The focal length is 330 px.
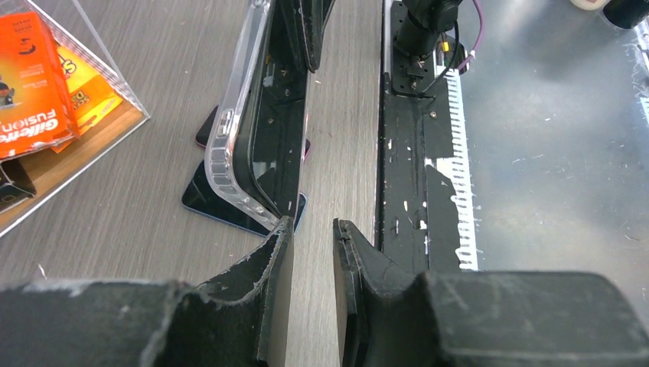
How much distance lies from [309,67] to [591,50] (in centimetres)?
67.2

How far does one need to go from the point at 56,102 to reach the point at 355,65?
39.7 centimetres

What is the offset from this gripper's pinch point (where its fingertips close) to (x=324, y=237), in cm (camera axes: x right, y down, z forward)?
(0.4, 4.9, 27.1)

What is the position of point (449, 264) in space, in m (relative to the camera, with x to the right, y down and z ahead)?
(0.162, 0.103, 0.425)

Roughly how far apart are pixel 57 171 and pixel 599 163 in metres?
0.766

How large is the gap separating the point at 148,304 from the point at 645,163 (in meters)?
0.729

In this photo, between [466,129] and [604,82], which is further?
[604,82]

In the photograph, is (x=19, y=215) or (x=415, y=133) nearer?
(x=19, y=215)

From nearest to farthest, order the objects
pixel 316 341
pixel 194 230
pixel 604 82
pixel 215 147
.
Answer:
pixel 215 147 < pixel 316 341 < pixel 194 230 < pixel 604 82

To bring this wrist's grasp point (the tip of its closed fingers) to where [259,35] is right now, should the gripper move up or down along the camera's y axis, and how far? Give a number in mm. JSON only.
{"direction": "up", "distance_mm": 78}

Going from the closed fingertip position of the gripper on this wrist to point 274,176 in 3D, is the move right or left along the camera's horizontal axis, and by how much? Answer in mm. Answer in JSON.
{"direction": "left", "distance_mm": 21}

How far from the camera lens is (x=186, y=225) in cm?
40.3

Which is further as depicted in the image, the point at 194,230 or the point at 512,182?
the point at 512,182

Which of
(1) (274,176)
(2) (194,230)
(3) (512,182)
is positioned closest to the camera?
(1) (274,176)

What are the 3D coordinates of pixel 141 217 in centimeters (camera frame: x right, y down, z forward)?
(-22.3, 4.1, 40.0)

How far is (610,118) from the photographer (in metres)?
0.554

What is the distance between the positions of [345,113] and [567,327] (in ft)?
1.568

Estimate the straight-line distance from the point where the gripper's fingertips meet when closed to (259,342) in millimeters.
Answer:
92

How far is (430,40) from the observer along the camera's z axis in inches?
19.92

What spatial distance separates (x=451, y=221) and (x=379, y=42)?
31.9 centimetres

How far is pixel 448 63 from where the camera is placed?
55.3 centimetres

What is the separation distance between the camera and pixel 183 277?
1.249 ft

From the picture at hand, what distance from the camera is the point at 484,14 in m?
0.613

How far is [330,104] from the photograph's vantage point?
49.7cm

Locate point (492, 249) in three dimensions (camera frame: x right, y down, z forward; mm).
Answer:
(225, 88, 440)

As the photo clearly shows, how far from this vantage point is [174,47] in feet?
1.637

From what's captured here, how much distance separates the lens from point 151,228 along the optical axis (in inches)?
15.60
